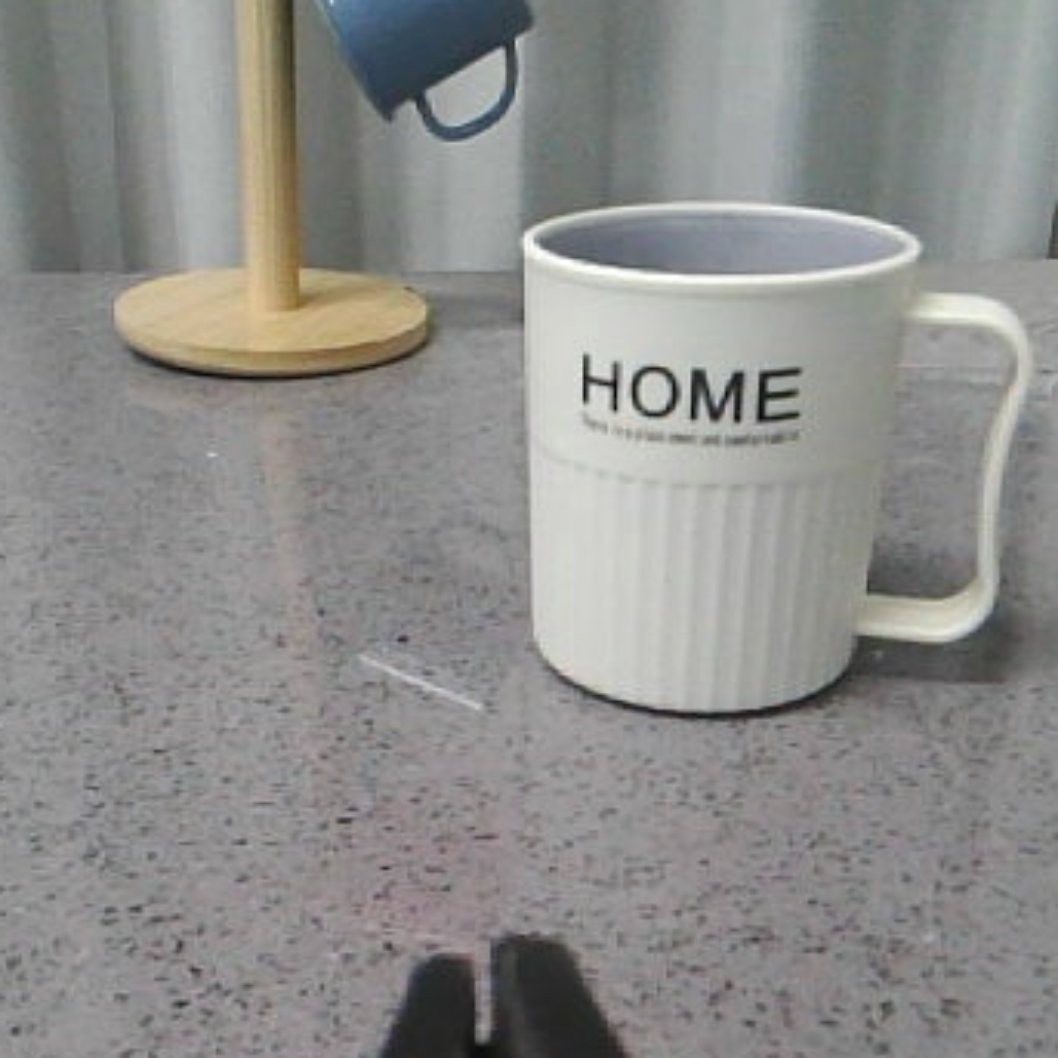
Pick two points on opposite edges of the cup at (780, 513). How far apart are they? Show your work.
Actual span: about 11.6 cm
Edges: (775, 206), (784, 703)
Span in the image = sqrt((784 - 775)^2 + (703 - 206)^2) = 497 px
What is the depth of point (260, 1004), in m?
0.246
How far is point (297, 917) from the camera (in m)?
0.266
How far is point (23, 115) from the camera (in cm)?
72.7
